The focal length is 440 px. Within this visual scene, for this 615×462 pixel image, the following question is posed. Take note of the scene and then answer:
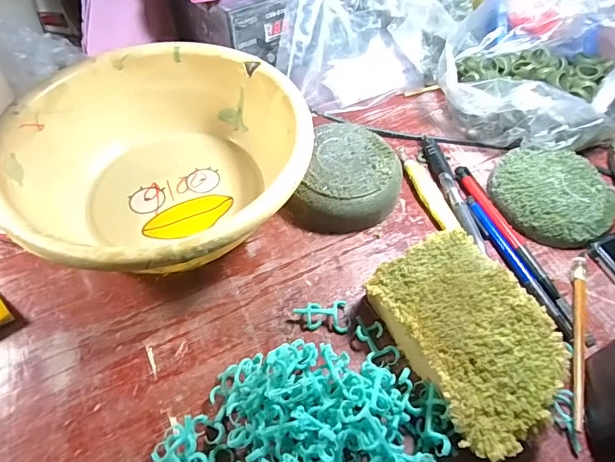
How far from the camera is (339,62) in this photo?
1.607 feet

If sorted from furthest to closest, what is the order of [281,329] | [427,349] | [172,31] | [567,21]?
[172,31], [567,21], [281,329], [427,349]

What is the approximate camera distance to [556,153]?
401 millimetres

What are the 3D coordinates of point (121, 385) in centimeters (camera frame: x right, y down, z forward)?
(-12.1, 10.1, 29.7)

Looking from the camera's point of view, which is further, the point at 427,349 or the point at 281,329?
the point at 281,329

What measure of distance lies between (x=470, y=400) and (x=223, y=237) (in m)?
0.176

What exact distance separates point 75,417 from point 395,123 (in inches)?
14.71

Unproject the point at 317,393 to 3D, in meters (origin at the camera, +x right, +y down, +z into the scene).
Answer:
(0.006, 0.097, 0.267)

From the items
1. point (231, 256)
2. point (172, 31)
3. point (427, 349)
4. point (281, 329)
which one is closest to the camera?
point (427, 349)

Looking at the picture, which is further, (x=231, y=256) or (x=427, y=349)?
(x=231, y=256)

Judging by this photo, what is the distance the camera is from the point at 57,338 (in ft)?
1.032

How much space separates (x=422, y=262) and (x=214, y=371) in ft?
0.532

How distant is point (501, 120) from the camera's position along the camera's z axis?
40.5cm

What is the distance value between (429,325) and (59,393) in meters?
0.242

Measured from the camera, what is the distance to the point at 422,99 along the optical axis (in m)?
0.482

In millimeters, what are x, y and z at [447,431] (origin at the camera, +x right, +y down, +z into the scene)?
(86, 122, 271)

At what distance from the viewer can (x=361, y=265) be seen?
1.159 feet

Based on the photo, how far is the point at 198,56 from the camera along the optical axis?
1.293 feet

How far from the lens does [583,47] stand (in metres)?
0.481

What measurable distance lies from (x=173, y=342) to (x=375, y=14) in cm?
40.8

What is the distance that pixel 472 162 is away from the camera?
16.67 inches

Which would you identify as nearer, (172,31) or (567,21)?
(567,21)

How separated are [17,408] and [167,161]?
0.221 metres
